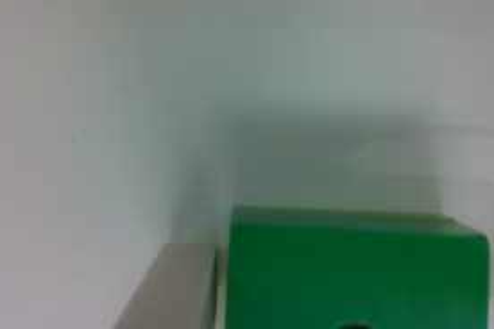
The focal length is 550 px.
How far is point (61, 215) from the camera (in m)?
0.15
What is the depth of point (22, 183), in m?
0.15
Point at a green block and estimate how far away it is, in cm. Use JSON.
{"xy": [310, 269], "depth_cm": 12.2}
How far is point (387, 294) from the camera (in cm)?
12.1
